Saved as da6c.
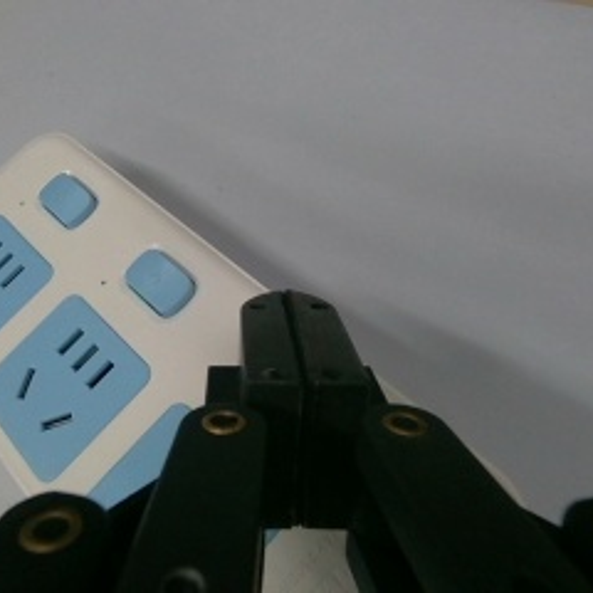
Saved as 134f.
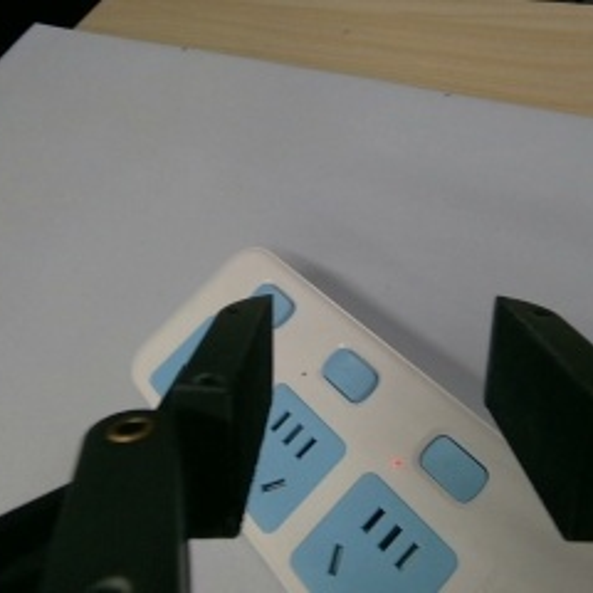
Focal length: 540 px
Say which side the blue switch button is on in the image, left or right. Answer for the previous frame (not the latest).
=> left
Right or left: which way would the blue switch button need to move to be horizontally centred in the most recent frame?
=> left
